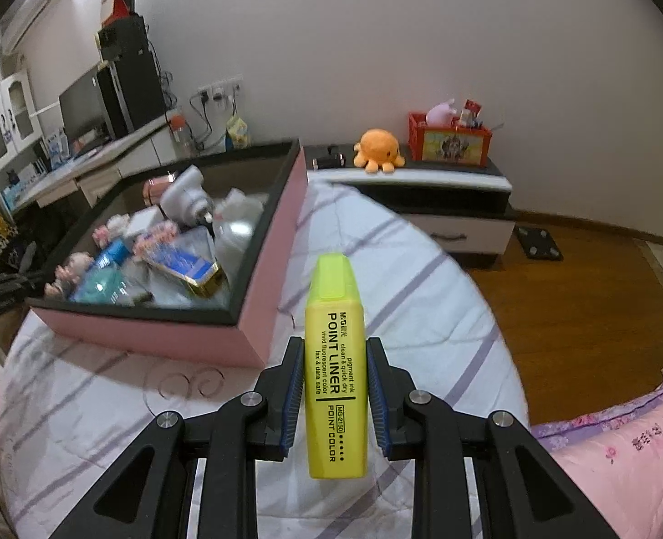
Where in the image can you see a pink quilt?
(634, 438)

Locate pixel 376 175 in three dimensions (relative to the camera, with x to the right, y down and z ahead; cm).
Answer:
(15.9, -33.5, 95.7)

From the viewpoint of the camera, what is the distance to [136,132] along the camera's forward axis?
85.7 centimetres

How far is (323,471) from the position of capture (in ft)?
0.279

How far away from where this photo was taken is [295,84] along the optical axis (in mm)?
1028

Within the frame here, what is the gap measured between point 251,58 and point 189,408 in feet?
4.292

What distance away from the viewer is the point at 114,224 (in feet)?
0.876

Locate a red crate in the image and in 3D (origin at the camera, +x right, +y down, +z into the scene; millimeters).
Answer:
[450,139], at (462, -510, 942)

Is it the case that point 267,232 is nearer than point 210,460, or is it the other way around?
point 210,460

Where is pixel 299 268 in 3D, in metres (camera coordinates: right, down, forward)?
(-0.025, -0.001, 0.221)

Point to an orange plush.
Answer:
[379,150]

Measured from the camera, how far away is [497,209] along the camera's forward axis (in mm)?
955

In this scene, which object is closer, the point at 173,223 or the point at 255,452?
the point at 255,452

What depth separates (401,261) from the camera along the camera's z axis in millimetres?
215

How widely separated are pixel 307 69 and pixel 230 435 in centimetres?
128.1

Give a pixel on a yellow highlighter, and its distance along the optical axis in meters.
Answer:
(335, 373), 0.099 meters

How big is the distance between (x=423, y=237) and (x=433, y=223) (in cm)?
84.6

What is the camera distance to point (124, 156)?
808 millimetres

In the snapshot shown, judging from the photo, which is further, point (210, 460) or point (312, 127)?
point (312, 127)

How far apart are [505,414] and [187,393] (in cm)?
17.3

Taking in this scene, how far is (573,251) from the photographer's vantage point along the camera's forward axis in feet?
3.821
